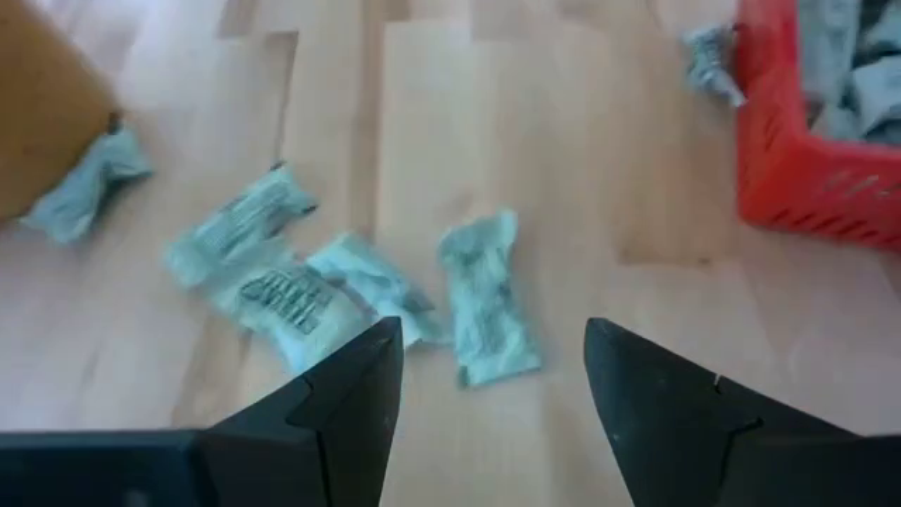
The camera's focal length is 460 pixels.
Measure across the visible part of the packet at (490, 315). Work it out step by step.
Real size ~ 5.5 cm
Endpoints: (475, 223), (501, 377)
Size in the image = sqrt((501 - 475)**2 + (377 - 223)**2) = 156 px
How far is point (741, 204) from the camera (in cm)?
16.4
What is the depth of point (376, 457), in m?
0.083
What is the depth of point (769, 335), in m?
0.148
